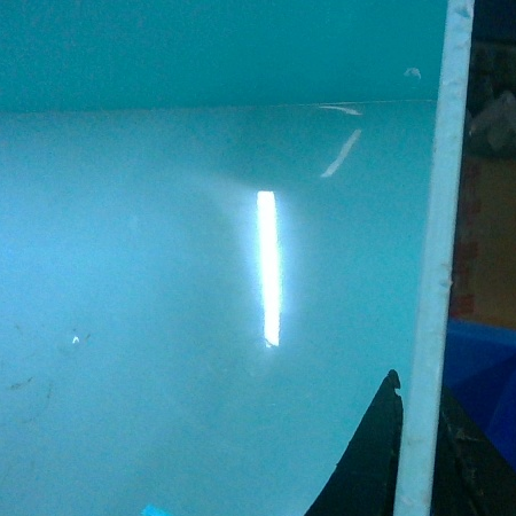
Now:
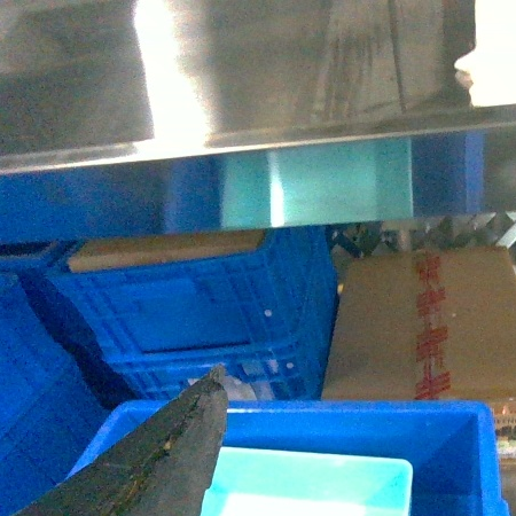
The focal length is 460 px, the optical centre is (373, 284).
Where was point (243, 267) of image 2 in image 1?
hidden
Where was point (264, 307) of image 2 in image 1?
hidden
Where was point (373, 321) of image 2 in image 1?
hidden
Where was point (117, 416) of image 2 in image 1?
hidden
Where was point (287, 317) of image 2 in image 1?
hidden
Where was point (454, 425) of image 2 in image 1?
[494, 358]
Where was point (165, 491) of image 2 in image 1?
on the gripper
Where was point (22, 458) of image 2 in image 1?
out of view
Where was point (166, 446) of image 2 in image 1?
on the gripper
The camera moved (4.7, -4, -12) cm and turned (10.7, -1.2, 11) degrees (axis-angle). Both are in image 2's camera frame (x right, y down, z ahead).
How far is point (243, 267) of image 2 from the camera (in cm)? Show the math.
In image 1: hidden, so can't triangulate
Depth by eye: about 61.7 cm
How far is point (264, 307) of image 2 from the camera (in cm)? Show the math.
In image 1: hidden, so can't triangulate
Depth by eye: about 66.0 cm
